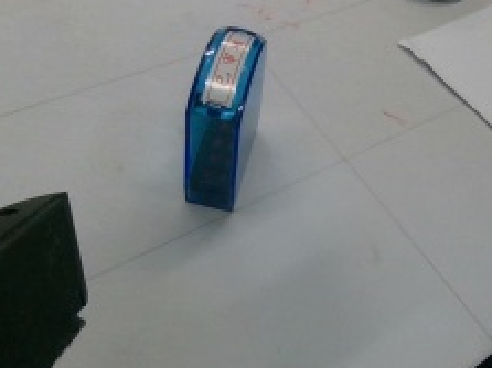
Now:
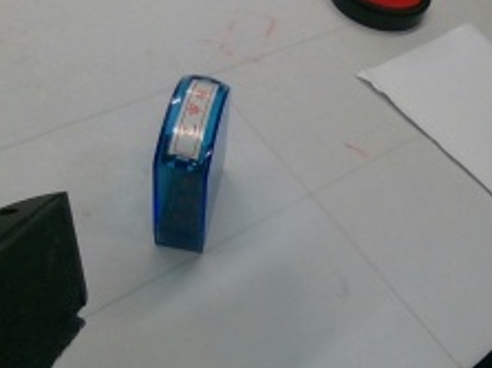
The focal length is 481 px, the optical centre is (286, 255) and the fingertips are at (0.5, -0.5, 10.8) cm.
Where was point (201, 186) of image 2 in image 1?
[233, 144]
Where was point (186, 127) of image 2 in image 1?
[219, 75]
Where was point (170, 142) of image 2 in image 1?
[204, 90]
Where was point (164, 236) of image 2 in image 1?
[195, 194]
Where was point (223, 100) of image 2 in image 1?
[258, 53]
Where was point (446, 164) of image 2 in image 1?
[489, 136]
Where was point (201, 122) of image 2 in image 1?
[235, 71]
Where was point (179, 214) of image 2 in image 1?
[210, 172]
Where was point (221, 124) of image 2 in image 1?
[255, 79]
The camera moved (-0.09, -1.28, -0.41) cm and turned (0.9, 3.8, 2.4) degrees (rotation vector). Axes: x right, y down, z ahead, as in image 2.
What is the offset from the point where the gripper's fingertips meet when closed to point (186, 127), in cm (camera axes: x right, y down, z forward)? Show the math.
Same point in image 1: (219, 75)
Lens distortion: small
Corrected for the turn = (219, 75) rotated by (-0.9, -3.8, -2.4) degrees = (179, 85)
Shift in y = 85 - 127 = -42 px
Pixels from centre = 85 - 255 = -170 px
Depth = (focal length · move down - pixels from centre · move ahead) / shift = (481 · (-1.28) - (-170) · (-0.41)) / (-42) = (-615.68 - 69.7) / (-42) = -685.38 / (-42) = 16.3 cm
Right of the camera = (x - centre x) · depth / focal length = (186 - 286) · 16.3 / 481 = -3.4 cm
Down from the camera = (y - centre y) · depth / focal length = (127 - 255) · 16.3 / 481 = -4.3 cm
Offset = (right, down, depth) - fingertips = (-3.4, -4.3, 16.3) - (0.5, -0.5, 10.8) = (-3.9, -3.8, 5.5) cm
Is that point where the fingertips would close? no
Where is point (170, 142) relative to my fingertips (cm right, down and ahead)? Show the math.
Same point in image 1: (204, 90)
Lens distortion: small
Corrected for the turn = (204, 90) rotated by (-0.9, -3.8, -2.4) degrees = (164, 100)
Shift in y = 100 - 142 = -42 px
Pixels from centre = 100 - 255 = -155 px
Depth = (focal length · move down - pixels from centre · move ahead) / shift = (481 · (-1.28) - (-155) · (-0.41)) / (-42) = (-615.68 - 63.55) / (-42) = -679.23 / (-42) = 16.2 cm
Right of the camera = (x - centre x) · depth / focal length = (170 - 286) · 16.2 / 481 = -3.9 cm
Down from the camera = (y - centre y) · depth / focal length = (142 - 255) · 16.2 / 481 = -3.8 cm
Offset = (right, down, depth) - fingertips = (-3.9, -3.8, 16.2) - (0.5, -0.5, 10.8) = (-4.4, -3.3, 5.4) cm
Is that point where the fingertips would close? no
